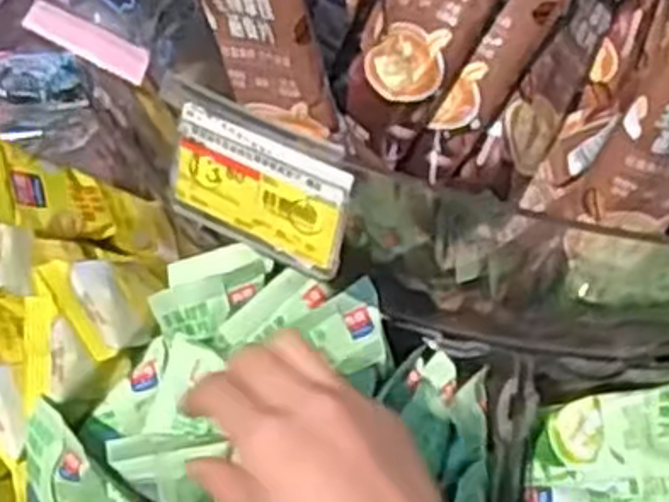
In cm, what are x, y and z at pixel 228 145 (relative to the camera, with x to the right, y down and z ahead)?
(-4.2, -4.2, 42.3)

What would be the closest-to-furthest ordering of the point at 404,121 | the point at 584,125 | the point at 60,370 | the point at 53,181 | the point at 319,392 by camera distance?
the point at 319,392 < the point at 404,121 < the point at 584,125 < the point at 60,370 < the point at 53,181

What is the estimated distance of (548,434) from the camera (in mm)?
556

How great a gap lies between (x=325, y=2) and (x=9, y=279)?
24.3 centimetres

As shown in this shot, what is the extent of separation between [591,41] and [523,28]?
0.05 m

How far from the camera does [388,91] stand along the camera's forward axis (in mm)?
425

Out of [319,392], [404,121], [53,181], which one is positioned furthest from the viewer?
[53,181]

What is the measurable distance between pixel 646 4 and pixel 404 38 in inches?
4.64

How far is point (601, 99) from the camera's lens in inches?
18.80

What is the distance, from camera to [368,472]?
0.36 m

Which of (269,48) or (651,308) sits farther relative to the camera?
(651,308)

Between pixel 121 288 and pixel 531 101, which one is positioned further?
pixel 121 288

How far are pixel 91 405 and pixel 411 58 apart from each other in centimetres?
25.4

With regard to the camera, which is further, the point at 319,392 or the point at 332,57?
the point at 332,57

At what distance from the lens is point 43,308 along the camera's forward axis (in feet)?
1.71

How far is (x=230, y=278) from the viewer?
0.53 m

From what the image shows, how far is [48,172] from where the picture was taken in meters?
0.61

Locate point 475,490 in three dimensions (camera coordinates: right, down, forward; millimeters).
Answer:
(69, 117, 530)

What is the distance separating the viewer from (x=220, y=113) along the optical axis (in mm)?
422

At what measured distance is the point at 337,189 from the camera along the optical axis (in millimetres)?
409

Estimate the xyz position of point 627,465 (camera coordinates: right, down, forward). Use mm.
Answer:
(143, 105, 538)

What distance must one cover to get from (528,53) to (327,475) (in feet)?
0.61

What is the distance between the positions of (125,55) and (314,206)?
106 mm
